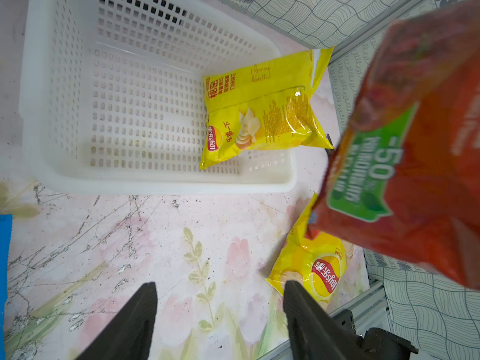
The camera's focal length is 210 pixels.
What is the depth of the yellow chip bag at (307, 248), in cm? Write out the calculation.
True size ≈ 12.9 cm
Endpoints: (287, 238), (346, 268)
Size in pixels = √((346 − 287)² + (268 − 238)²) = 66 px
Distance from the camera = focal length × true size ÷ size in pixels = 210 × 12.9 ÷ 66 = 41.0 cm
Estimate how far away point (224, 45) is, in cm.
33.5
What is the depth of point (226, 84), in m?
0.33
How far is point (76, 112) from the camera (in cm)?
26.3
